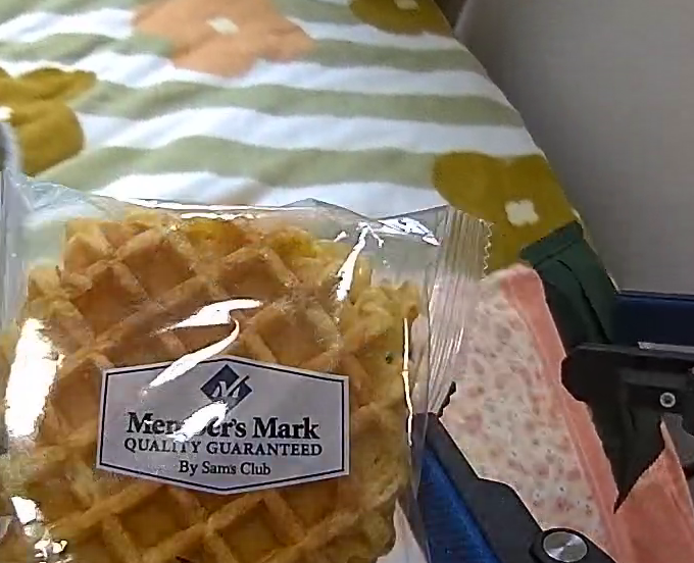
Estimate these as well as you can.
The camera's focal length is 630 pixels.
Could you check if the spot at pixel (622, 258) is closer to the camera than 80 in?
yes
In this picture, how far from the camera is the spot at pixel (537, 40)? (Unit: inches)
45.6 in
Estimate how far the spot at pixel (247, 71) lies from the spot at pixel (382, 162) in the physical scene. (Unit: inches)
9.7 in
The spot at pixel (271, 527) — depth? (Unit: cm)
9.3 cm
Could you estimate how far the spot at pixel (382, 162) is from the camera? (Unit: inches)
32.8 in
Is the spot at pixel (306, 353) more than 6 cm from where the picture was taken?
yes
